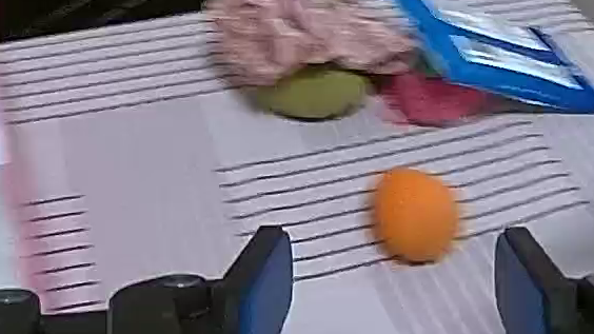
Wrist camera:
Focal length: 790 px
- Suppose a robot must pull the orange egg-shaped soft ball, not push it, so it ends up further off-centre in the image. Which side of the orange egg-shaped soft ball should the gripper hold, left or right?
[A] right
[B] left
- [A] right
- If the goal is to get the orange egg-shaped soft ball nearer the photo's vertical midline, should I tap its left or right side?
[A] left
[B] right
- [B] right
